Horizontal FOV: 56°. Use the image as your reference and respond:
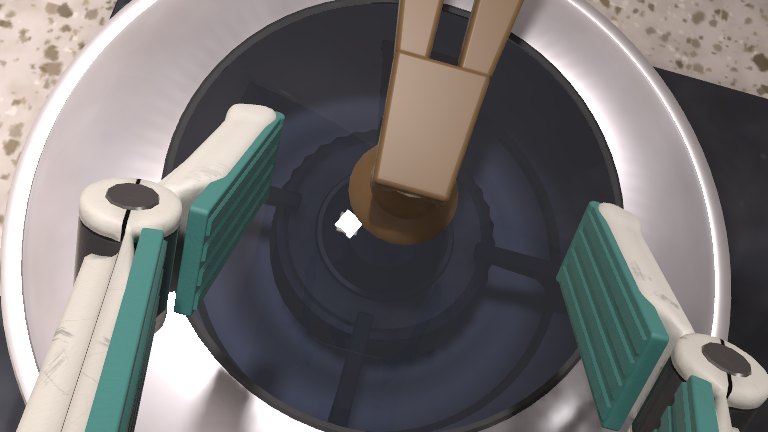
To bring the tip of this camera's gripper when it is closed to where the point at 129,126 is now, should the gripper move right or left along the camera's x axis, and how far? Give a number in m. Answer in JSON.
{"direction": "left", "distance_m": 0.110}

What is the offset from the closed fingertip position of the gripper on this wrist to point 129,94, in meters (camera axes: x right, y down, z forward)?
(-0.112, -0.052, 0.119)

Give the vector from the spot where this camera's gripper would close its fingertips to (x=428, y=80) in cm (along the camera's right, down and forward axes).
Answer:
(0.6, -4.8, 7.0)

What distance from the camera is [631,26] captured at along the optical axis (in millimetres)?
425

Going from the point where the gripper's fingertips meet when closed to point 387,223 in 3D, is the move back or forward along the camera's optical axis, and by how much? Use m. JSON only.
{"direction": "forward", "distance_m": 0.089}

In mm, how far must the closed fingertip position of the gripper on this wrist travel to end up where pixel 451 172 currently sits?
69

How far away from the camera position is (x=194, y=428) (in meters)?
0.256

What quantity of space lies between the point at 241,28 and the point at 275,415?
0.510 feet

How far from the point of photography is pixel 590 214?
7.06 inches

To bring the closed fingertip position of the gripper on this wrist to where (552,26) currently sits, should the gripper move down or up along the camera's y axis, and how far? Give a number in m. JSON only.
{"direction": "up", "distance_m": 0.087}

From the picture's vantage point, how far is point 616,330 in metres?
0.145

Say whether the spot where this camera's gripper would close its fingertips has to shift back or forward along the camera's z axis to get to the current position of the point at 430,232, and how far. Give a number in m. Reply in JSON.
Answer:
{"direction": "forward", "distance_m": 0.093}

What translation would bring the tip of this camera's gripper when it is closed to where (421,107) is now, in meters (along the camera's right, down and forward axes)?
(0.003, -0.039, 0.068)

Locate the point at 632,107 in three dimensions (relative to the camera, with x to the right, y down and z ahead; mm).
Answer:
(109, -48, 317)

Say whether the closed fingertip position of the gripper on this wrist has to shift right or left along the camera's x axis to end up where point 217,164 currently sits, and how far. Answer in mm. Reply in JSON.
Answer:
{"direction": "left", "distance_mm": 43}

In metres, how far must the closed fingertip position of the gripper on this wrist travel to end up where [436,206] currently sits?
0.087

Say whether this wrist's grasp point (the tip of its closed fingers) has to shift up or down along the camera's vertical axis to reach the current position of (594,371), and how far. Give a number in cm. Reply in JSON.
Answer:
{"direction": "down", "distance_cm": 3.0}

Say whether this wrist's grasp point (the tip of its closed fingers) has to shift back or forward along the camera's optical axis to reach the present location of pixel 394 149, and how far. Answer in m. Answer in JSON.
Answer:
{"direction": "forward", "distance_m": 0.066}

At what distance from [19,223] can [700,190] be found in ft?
0.990
